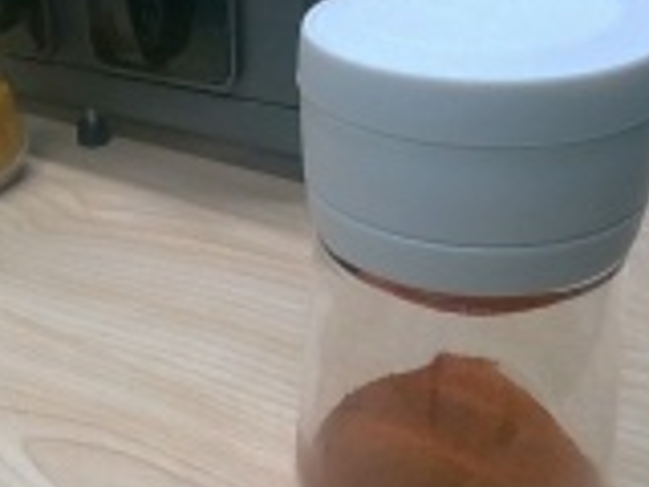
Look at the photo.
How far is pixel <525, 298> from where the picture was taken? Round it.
~16 cm.

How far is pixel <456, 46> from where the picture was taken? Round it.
~15 cm.

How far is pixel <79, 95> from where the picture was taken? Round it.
~47 cm.

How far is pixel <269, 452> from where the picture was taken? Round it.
~28 cm.

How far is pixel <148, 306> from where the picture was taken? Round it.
~35 cm.

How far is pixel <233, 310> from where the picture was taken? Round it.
~34 cm.

